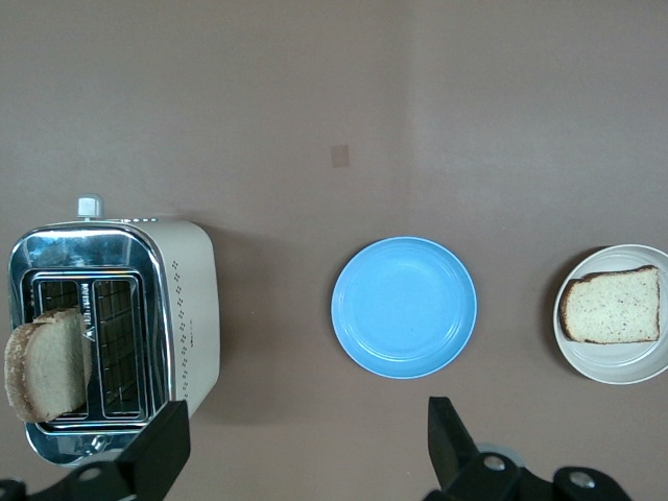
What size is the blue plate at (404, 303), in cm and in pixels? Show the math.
Actual size ≈ 19.7 cm
Opposite edges: (332, 307), (476, 307)
Apparent size = 476 - 332 = 144 px
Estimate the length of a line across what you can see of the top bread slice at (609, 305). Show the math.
Actual size ≈ 10.1 cm
Opposite edges: (607, 272), (612, 343)
Apparent size = sqrt((612 - 607)^2 + (343 - 272)^2) = 71 px
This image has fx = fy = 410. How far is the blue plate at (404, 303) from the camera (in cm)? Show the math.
Depth = focal length * actual size / apparent size = 410 * 19.7 / 144 = 56.1 cm
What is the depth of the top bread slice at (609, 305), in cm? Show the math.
Depth = focal length * actual size / apparent size = 410 * 10.1 / 71 = 58.3 cm
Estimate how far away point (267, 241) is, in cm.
56.3
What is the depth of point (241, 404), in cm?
58.7
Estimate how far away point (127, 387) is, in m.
0.41
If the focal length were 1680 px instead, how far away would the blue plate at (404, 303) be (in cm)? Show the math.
Depth = focal length * actual size / apparent size = 1680 * 19.7 / 144 = 229.8 cm
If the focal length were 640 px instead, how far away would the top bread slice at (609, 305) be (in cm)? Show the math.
Depth = focal length * actual size / apparent size = 640 * 10.1 / 71 = 91.0 cm
